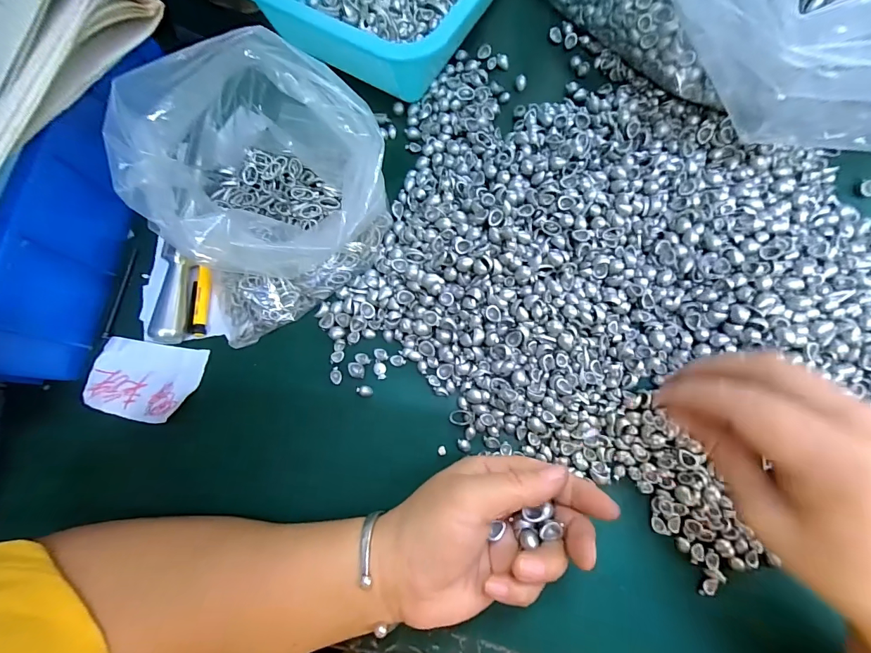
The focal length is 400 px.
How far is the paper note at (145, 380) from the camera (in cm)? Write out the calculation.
Opposite edges: (89, 372), (196, 389)
Actual size: about 7.6 cm
Apparent size = sqrt((196 - 89)^2 + (389 - 372)^2) = 108 px
Depth = focal length * actual size / apparent size = 400 * 7.6 / 108 = 28.1 cm
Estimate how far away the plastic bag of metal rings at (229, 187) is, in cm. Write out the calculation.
Opposite edges: (164, 56), (337, 290)
Actual size: about 19.1 cm
Apparent size = sqrt((337 - 164)^2 + (290 - 56)^2) = 291 px
Depth = focal length * actual size / apparent size = 400 * 19.1 / 291 = 26.3 cm
